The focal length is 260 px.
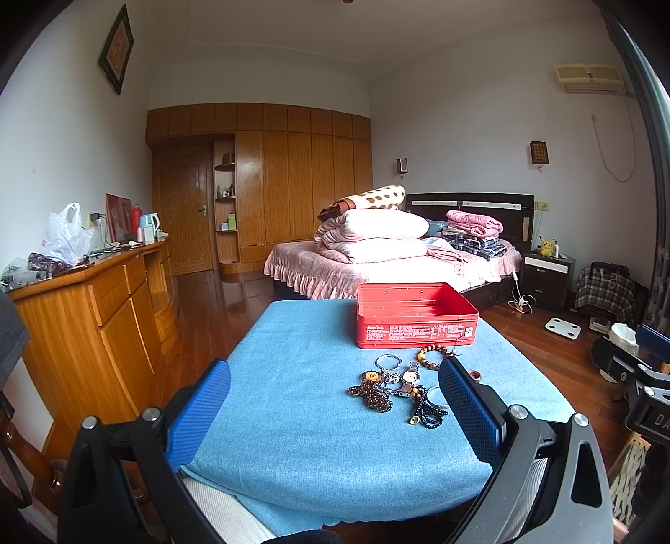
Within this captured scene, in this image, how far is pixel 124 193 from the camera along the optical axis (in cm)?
185.4

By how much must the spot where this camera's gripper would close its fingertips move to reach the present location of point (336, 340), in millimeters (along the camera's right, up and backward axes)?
(2, -79, -384)

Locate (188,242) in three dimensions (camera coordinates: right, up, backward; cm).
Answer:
(-224.2, 65.5, -342.4)

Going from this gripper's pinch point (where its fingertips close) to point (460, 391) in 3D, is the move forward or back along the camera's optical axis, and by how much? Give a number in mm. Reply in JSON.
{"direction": "back", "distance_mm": 47}

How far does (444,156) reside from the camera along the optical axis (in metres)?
2.758

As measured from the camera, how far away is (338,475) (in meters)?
0.217

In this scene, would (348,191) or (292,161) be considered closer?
(292,161)

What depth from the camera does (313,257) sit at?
175.6 cm

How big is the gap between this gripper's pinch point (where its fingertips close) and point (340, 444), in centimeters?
19.8

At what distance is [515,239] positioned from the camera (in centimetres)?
212.5

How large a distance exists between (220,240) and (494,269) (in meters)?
3.420

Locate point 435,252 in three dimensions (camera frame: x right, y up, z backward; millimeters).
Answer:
(694, 228, -1677)

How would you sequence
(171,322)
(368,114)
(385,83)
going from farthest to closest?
(368,114) → (385,83) → (171,322)

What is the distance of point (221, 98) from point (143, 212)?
1.916 m

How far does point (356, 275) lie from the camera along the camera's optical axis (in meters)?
1.297

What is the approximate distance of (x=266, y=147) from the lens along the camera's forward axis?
316.8 centimetres

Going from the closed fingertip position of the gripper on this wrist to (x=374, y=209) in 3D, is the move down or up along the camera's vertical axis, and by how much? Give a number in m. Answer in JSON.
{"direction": "up", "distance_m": 0.487}

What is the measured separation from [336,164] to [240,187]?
151.8 cm

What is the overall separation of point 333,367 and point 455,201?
296.6cm

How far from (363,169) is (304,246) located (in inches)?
97.43

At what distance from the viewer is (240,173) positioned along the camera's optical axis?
3.102 m

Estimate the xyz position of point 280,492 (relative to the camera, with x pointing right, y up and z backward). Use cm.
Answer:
(-6.0, -22.5, -20.6)

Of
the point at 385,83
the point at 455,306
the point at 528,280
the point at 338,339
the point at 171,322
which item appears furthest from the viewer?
the point at 385,83

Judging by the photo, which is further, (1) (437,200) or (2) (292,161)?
(2) (292,161)

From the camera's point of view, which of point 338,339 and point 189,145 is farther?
point 189,145

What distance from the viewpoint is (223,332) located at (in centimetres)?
172.6

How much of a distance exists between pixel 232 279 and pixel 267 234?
80.3 cm
